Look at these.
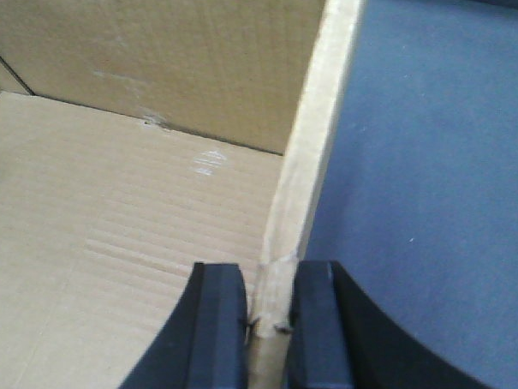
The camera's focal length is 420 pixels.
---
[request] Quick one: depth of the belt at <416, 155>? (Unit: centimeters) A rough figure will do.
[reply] About 58 centimetres
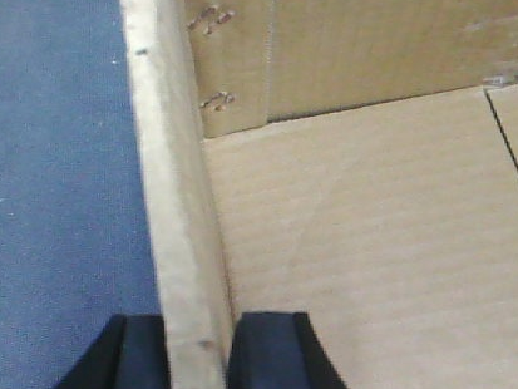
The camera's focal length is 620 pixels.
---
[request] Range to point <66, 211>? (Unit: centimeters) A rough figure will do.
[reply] About 47 centimetres
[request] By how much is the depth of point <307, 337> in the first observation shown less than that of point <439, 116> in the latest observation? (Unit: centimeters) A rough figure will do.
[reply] 25 centimetres
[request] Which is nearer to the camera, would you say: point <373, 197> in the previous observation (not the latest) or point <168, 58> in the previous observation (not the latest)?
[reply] Point <168, 58> in the previous observation (not the latest)
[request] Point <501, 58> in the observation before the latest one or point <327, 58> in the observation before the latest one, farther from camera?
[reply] Point <501, 58> in the observation before the latest one
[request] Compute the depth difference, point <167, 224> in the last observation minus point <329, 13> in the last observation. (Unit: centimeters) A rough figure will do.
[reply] About -17 centimetres
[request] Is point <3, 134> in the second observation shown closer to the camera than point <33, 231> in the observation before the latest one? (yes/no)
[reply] No
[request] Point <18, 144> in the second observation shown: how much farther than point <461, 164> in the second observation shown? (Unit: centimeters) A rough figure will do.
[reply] About 21 centimetres
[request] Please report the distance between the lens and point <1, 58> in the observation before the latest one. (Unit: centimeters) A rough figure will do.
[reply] About 33 centimetres
